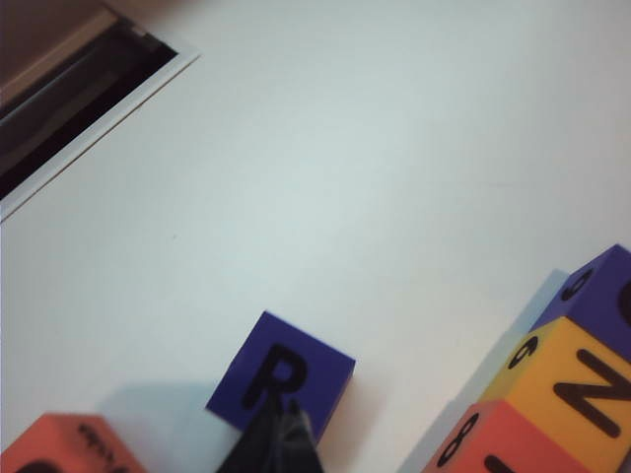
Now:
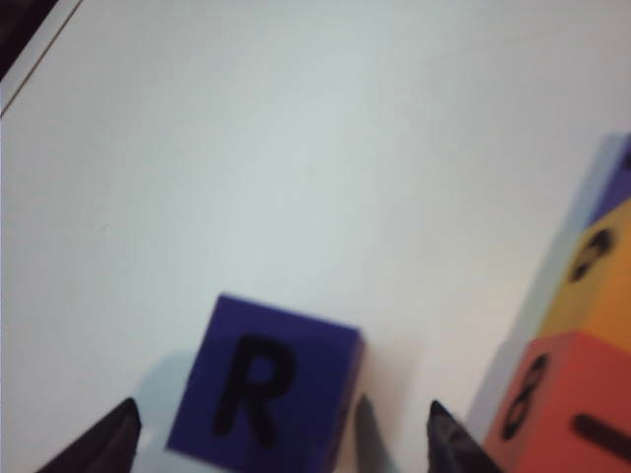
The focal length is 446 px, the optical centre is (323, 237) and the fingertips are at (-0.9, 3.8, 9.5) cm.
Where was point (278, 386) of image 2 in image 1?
[292, 386]
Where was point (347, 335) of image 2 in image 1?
[348, 362]
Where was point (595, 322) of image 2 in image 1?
[512, 396]
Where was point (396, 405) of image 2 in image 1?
[364, 427]
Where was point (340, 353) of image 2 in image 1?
[340, 374]
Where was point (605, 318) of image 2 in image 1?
[520, 395]
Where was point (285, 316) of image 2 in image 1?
[307, 338]
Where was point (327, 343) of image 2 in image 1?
[333, 364]
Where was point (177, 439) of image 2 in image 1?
[214, 405]
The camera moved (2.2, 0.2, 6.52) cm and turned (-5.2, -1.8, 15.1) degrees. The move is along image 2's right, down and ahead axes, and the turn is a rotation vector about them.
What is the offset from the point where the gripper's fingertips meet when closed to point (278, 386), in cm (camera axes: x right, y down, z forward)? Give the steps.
In image 1: (292, 386)
Lens distortion: small
With the camera's turn undone = (292, 386) rotated by (5.2, 1.8, -15.1) degrees = (340, 344)
Shift in x = 340 - 278 = 62 px
Pixels from centre = 340 - 323 = 17 px
Depth = (focal length * move right - pixels from centre * move ahead) / shift = (446 * 2.2 - 17 * 6.52) / 62 = (981.2 - 110.84) / 62 = 870.36 / 62 = 14.0 cm
Right of the camera = (x - centre x) * depth / focal length = (278 - 323) * 14.0 / 446 = -1.4 cm
Down from the camera = (y - centre y) * depth / focal length = (386 - 237) * 14.0 / 446 = 4.7 cm
From the fingertips = (right, down, depth) - fingertips = (-1.4, 4.7, 14.0) - (-0.9, 3.8, 9.5) = (-0.5, 0.9, 4.5) cm
Between the fingers? no
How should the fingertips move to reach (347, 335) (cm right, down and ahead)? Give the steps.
In image 1: (348, 362)
Lens distortion: small
With the camera's turn undone = (348, 362) rotated by (5.2, 1.8, -15.1) degrees = (387, 308)
Shift in x = 387 - 347 = 40 px
Pixels from centre = 387 - 323 = 64 px
Depth = (focal length * move right - pixels from centre * move ahead) / shift = (446 * 2.2 - 64 * 6.52) / 40 = (981.2 - 417.28) / 40 = 563.92 / 40 = 14.1 cm
Right of the camera = (x - centre x) * depth / focal length = (347 - 323) * 14.1 / 446 = 0.8 cm
Down from the camera = (y - centre y) * depth / focal length = (335 - 237) * 14.1 / 446 = 3.1 cm
From the fingertips = (right, down, depth) - fingertips = (0.8, 3.1, 14.1) - (-0.9, 3.8, 9.5) = (1.7, -0.7, 4.6) cm
Between the fingers? no
